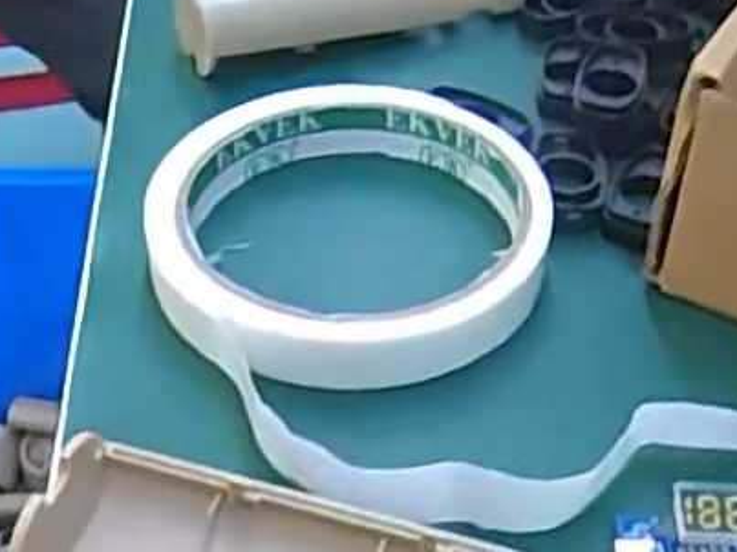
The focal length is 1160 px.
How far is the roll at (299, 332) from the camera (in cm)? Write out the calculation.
Opposite edges: (142, 219), (554, 219)
True size: about 9.6 cm
Size in pixels = 554 - 142 = 412 px
Depth = focal length * true size / size in pixels = 1160 * 9.6 / 412 = 27.0 cm
